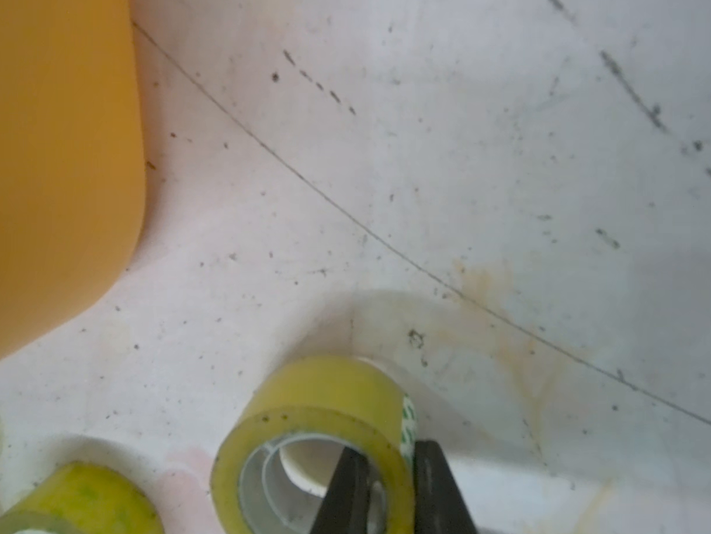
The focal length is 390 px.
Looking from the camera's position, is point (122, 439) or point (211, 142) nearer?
point (211, 142)

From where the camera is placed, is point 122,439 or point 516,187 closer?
point 516,187

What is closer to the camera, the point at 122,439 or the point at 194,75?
the point at 194,75

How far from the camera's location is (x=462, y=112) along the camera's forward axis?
86 mm

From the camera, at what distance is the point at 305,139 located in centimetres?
9.5

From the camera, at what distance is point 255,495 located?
0.10m

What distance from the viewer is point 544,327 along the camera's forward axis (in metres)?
0.09

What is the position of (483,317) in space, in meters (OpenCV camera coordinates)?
(0.032, 0.012, 0.097)

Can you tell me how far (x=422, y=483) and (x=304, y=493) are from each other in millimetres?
46

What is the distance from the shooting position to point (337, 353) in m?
0.11

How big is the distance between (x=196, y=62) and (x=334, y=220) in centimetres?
4.8

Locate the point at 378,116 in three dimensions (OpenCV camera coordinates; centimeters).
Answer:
(0.6, -3.3, 9.0)

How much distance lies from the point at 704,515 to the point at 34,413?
19.9 centimetres

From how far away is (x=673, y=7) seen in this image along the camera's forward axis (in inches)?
2.80

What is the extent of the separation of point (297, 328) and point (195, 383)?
0.04 metres

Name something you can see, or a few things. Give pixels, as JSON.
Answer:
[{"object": "transparent tape", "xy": [317, 400]}]

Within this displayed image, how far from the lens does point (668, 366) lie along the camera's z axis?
0.09 m

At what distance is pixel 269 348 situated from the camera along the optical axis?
113mm
